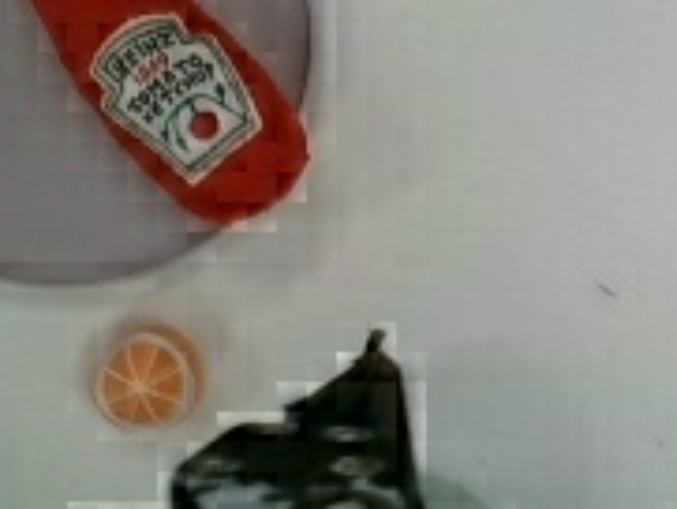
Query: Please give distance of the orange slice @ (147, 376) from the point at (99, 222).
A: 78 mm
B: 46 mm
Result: A
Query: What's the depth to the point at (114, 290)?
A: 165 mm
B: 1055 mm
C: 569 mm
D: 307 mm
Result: C
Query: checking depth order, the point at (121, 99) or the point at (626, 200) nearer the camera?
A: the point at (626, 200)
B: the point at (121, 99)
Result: B
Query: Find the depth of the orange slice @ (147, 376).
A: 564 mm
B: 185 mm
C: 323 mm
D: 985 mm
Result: A
